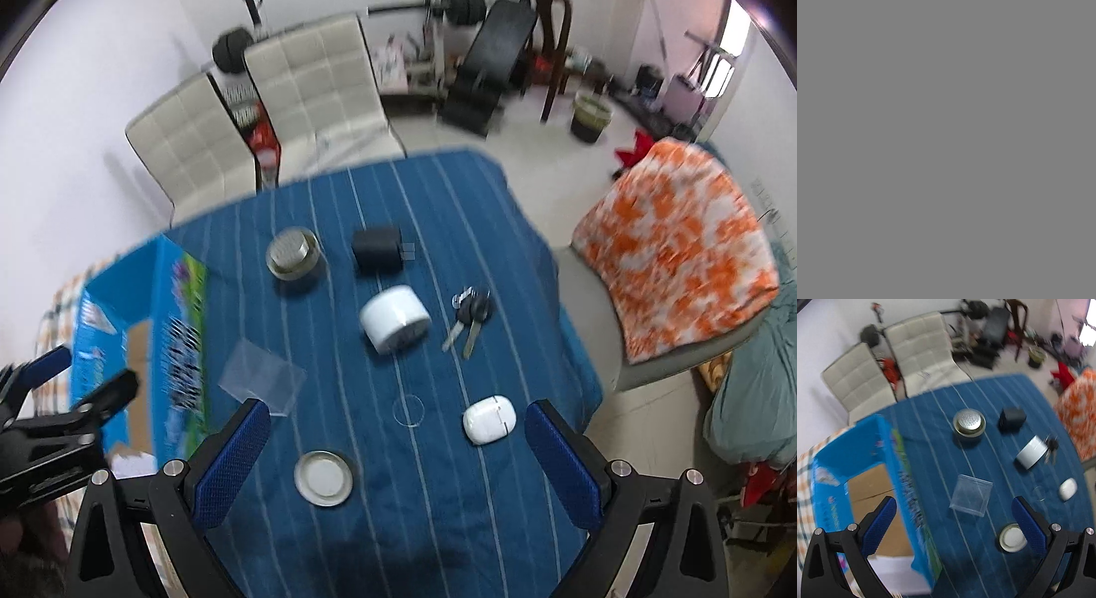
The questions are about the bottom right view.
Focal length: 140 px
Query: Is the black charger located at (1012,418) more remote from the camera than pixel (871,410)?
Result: Nope.
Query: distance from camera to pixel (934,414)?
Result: Pixel (934,414) sits about 359 millimetres away.
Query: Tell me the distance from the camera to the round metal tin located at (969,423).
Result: Roughly 280 millimetres.
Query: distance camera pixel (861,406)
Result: 879 millimetres or so.
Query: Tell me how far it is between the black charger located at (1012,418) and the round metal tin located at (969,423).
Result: roughly 94 millimetres
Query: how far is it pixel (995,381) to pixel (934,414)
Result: Just about 220 millimetres.
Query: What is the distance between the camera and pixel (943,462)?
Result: Close to 310 millimetres.
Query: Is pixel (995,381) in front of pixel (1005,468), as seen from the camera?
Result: Nope.
